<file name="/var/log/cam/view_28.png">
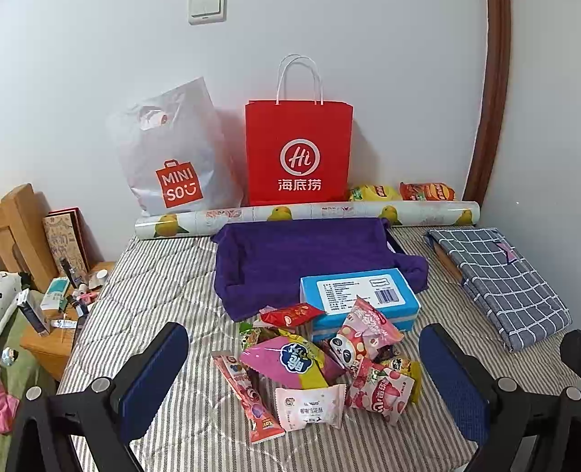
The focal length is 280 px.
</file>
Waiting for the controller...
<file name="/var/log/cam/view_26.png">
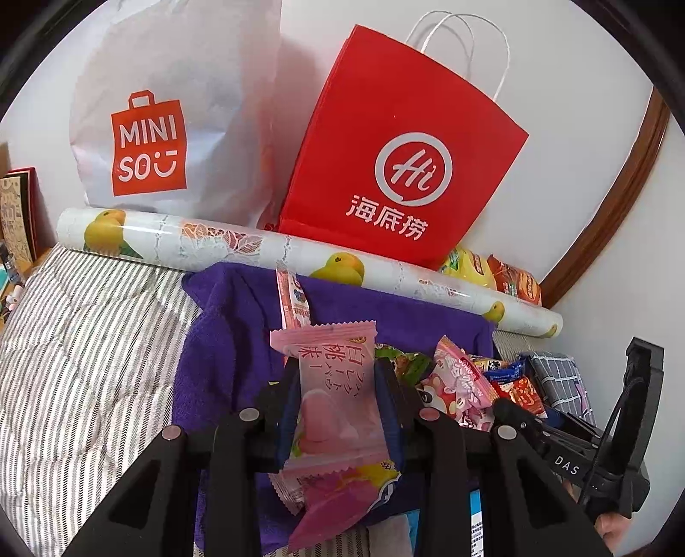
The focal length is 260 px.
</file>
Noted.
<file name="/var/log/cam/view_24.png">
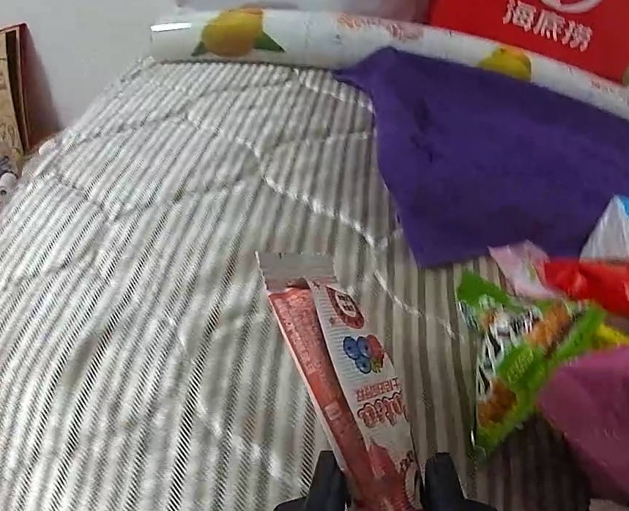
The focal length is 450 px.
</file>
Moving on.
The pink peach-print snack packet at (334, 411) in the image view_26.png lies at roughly 105mm from the camera.
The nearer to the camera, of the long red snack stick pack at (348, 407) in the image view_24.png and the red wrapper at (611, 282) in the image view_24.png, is the long red snack stick pack.
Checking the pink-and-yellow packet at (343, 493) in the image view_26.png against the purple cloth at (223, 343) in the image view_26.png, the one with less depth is the pink-and-yellow packet.
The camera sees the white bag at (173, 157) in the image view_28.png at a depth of 519mm.
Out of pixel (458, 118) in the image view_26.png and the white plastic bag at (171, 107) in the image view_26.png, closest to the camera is the white plastic bag at (171, 107) in the image view_26.png.
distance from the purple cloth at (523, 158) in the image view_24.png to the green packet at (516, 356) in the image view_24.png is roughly 230mm
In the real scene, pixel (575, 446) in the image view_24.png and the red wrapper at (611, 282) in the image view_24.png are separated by 75mm, point to point.
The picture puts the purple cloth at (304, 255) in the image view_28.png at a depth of 540mm.
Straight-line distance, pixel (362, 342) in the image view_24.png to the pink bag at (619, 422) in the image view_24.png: 88mm.
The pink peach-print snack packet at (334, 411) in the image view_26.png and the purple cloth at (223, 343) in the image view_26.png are 103mm apart.
